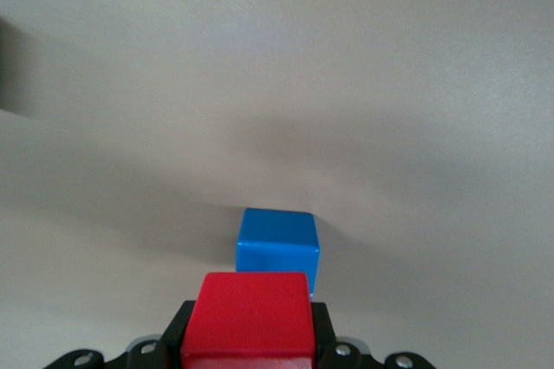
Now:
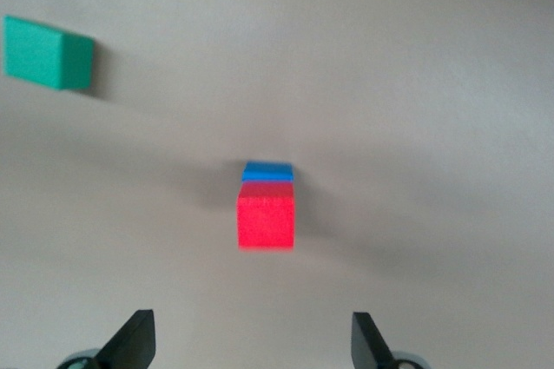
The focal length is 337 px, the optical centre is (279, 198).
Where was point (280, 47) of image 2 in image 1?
[302, 34]
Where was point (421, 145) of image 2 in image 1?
[510, 192]
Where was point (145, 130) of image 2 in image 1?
[85, 161]
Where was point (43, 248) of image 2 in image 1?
out of view
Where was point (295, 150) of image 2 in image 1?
[319, 196]
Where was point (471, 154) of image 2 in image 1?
out of view
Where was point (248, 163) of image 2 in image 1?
[246, 215]
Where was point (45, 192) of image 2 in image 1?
out of view
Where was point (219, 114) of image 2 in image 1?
[201, 139]
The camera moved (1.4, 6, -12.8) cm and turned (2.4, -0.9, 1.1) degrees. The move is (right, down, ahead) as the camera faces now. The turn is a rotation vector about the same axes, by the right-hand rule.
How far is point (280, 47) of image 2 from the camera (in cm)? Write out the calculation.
Same point in image 1: (302, 34)
Lens distortion: small
With the camera's turn undone = (302, 34) rotated by (-2.4, 0.9, -1.1) degrees = (304, 50)
Shift in x = 304 − 280 = 24 px
Pixels from centre = 304 − 279 = 25 px
Depth = (focal length × move right − pixels from centre × move ahead) ÷ shift = (337 × 1.4 − 25 × (-12.8)) ÷ 24 = (471.8 − (-320)) ÷ 24 = 791.8 ÷ 24 = 33.0 cm
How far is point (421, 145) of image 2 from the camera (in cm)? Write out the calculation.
Same point in image 1: (510, 192)
Lens distortion: small
With the camera's turn undone = (510, 192) rotated by (-2.4, 0.9, -1.1) degrees = (518, 202)
Shift in x = 518 − 421 = 97 px
Pixels from centre = 518 − 279 = 239 px
Depth = (focal length × move right − pixels from centre × move ahead) ÷ shift = (337 × 1.4 − 239 × (-12.8)) ÷ 97 = (471.8 − (-3059.2)) ÷ 97 = 3531 ÷ 97 = 36.4 cm
